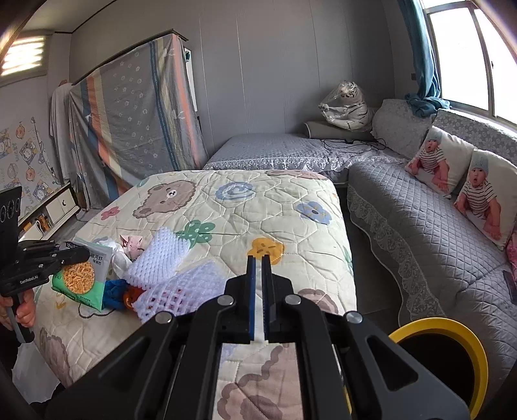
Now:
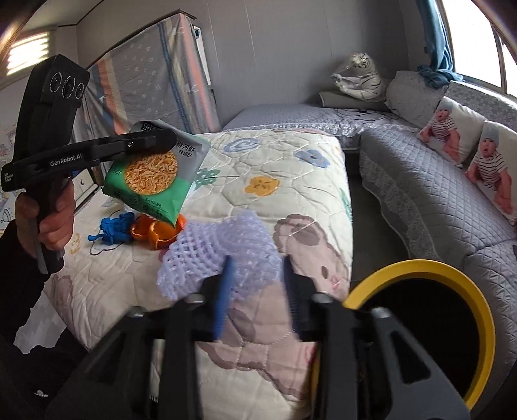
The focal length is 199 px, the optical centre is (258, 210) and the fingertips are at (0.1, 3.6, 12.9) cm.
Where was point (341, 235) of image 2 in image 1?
[348, 301]
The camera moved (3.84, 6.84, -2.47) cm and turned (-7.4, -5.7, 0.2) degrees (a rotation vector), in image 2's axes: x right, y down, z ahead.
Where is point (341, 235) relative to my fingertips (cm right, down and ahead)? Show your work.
Same point in image 1: (348, 301)
Lens distortion: too large to triangulate
Depth by eye ≈ 29.0 cm
Right of the camera ≈ 13.0 cm
Down from the camera ≈ 3.9 cm
From the fingertips = (right, down, depth) − fingertips = (13.0, 3.9, 29.0) − (0.1, 3.6, 12.9) = (12.9, 0.3, 16.1) cm
Would the fingertips close on that exact spot? no
